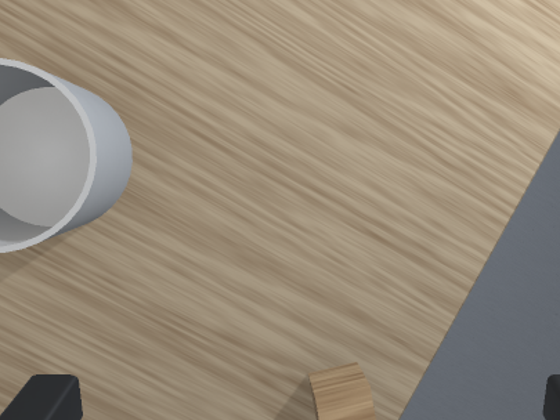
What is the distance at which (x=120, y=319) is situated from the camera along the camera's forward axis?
0.367 metres

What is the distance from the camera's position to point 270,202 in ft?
1.200

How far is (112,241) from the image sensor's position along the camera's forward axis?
36.2 centimetres

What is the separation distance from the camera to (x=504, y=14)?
0.364 meters

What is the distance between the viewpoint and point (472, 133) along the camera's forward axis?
14.56 inches

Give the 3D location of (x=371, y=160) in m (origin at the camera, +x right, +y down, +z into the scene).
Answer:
(0.061, -0.033, 0.367)

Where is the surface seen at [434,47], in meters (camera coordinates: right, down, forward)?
(0.105, -0.110, 0.363)

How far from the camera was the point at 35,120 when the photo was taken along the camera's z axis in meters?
0.349

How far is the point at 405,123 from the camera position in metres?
0.366

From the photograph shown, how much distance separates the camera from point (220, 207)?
364 mm
